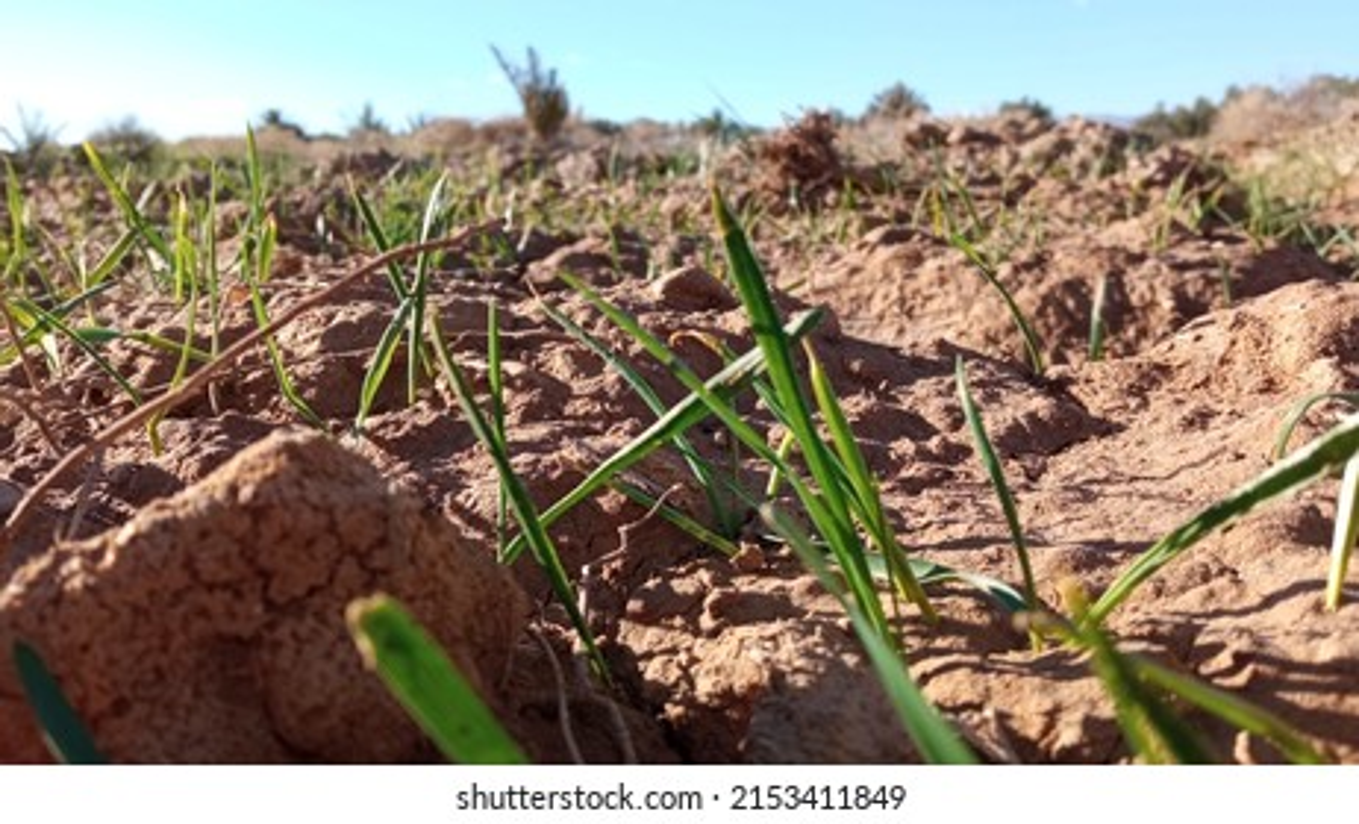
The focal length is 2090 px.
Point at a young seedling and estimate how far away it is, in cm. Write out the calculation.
Position in the image: (998, 484)
Edges: (957, 360), (1036, 643)
Size in pixels = sqrt((1036 - 957)^2 + (643 - 360)^2) = 294 px
Real size: about 8.0 cm
Depth = focal length * real size / size in pixels = 2090 * 8.0 / 294 = 56.9 cm
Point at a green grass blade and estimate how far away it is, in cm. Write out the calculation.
Position in the image: (795, 413)
Edges: (713, 189), (883, 637)
Size in pixels = sqrt((883 - 713)^2 + (637 - 189)^2) = 479 px
Real size: about 12.5 cm
Depth = focal length * real size / size in pixels = 2090 * 12.5 / 479 = 54.5 cm
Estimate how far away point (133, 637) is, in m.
0.49
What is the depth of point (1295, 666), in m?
0.53
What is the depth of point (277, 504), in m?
0.50
